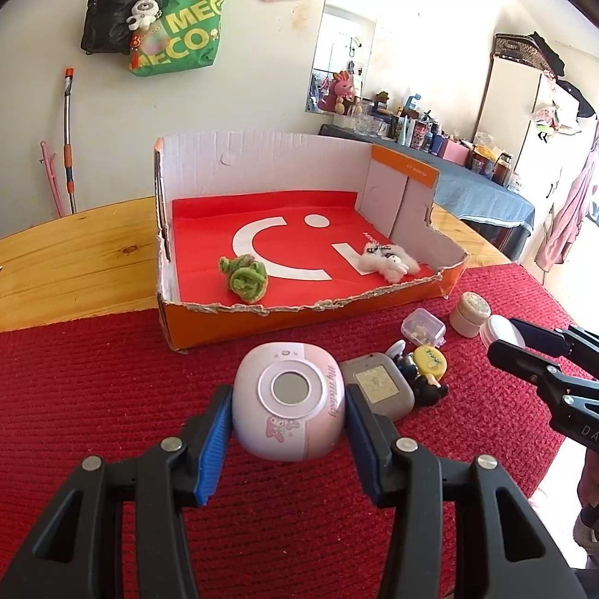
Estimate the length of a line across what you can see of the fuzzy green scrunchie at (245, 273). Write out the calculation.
Physical size ≈ 3.1 cm
Edge pixels: (227, 284), (265, 268)
Apparent size = √((265 - 227)² + (284 - 268)²) = 41 px
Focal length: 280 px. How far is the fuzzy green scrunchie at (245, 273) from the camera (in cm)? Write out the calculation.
Distance = focal length × physical size / apparent size = 280 × 3.1 / 41 = 21.2 cm
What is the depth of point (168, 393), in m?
0.161
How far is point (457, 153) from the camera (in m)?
1.138
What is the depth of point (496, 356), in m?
0.146
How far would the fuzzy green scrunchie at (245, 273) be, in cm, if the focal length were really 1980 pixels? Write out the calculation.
Distance = focal length × physical size / apparent size = 1980 × 3.1 / 41 = 149.7 cm
